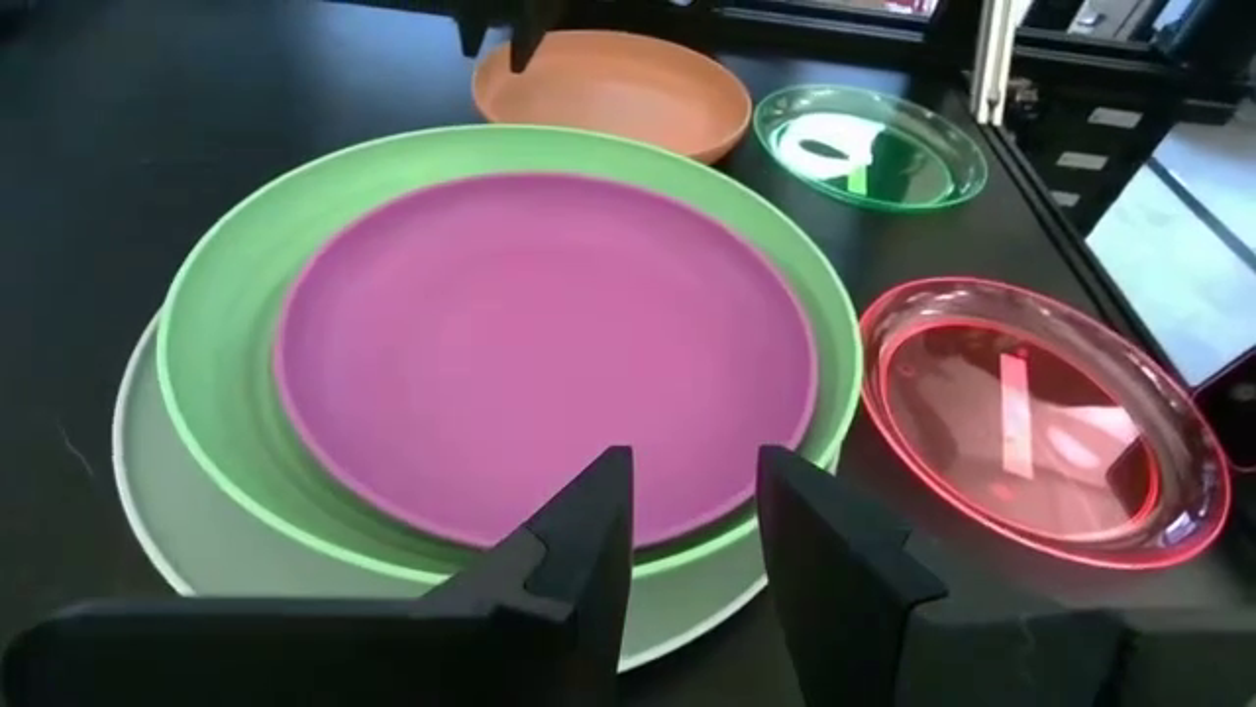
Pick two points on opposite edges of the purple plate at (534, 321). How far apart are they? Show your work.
Physical span ≈ 19.7 cm
Edges: (275, 359), (815, 359)
Apparent span = 815 - 275 = 540 px
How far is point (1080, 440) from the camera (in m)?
0.278
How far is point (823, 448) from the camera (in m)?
0.205
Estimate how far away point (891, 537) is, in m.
0.072
